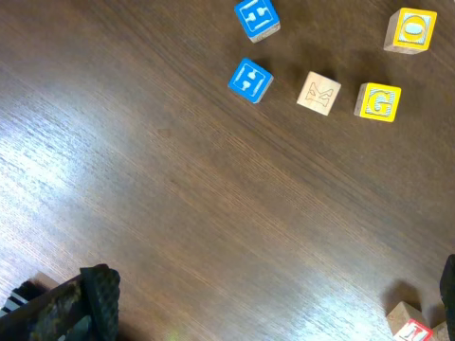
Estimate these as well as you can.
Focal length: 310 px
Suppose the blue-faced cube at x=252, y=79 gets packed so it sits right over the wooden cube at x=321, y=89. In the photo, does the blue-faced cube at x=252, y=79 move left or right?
right

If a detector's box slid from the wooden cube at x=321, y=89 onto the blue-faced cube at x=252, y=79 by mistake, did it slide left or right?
left

